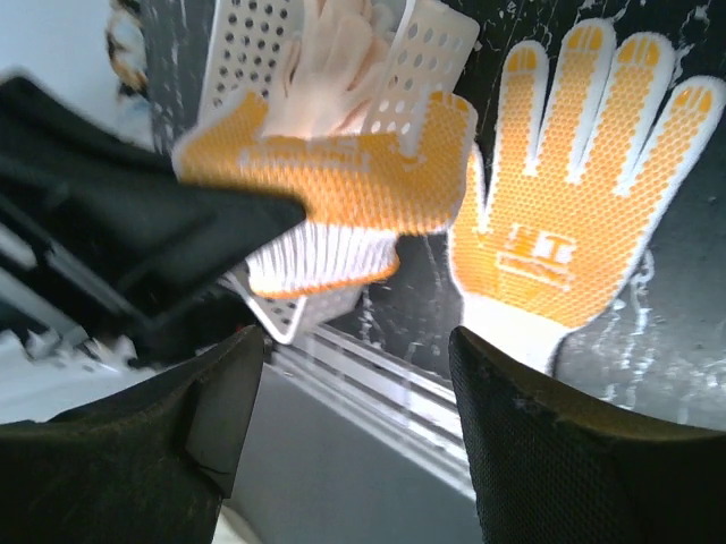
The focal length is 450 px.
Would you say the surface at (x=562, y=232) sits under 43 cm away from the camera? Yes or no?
Yes
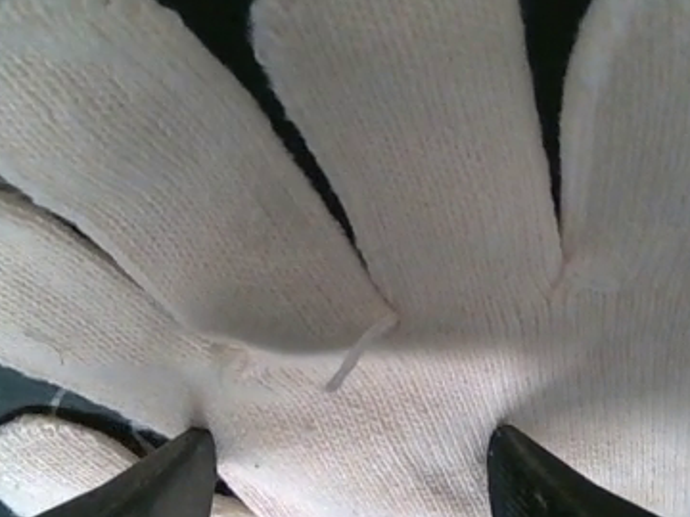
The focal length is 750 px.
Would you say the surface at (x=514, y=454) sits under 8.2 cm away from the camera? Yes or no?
No
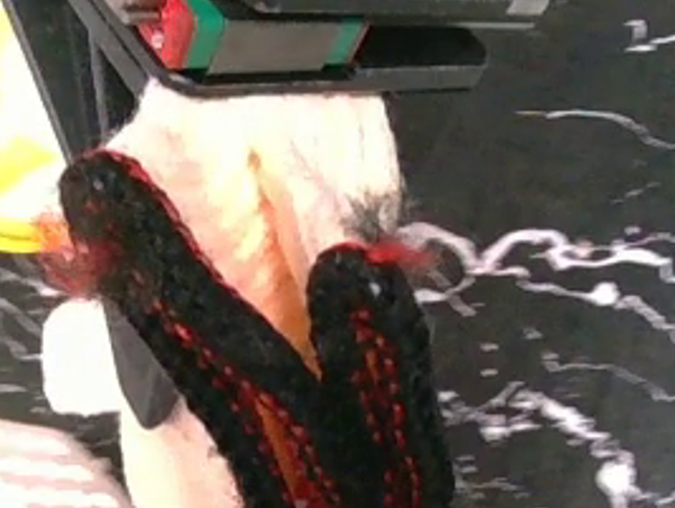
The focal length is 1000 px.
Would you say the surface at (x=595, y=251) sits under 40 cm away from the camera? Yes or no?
Yes
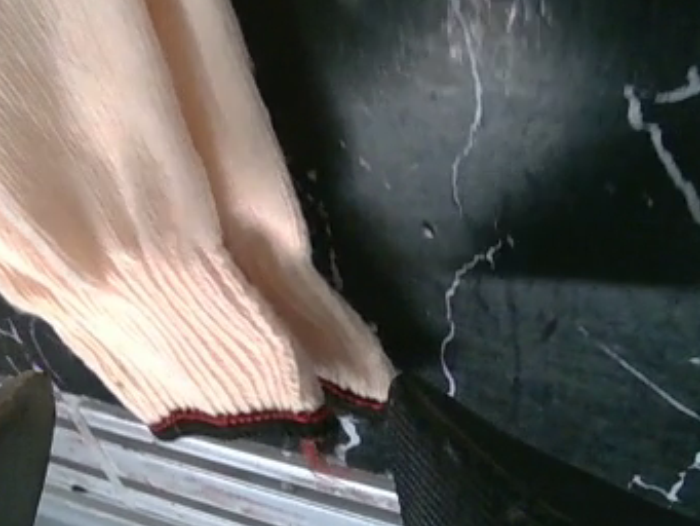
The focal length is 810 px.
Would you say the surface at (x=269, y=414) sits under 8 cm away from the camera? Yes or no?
No
